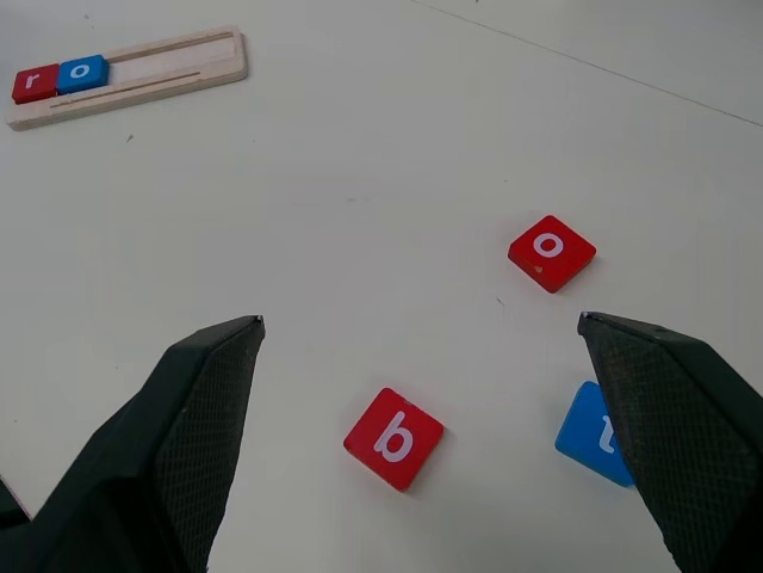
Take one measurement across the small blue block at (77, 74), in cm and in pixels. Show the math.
Real size ≈ 3.5 cm
Edges: (58, 79), (108, 68)
Size in pixels = sqrt((108 - 58)^2 + (79 - 68)^2) = 51 px
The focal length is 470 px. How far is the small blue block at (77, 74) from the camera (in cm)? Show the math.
Distance = focal length * real size / size in pixels = 470 * 3.5 / 51 = 32.3 cm
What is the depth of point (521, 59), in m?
0.309
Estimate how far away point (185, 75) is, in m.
0.316
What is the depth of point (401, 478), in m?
0.178
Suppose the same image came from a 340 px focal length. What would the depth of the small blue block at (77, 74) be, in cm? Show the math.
Distance = focal length * real size / size in pixels = 340 * 3.5 / 51 = 23.3 cm
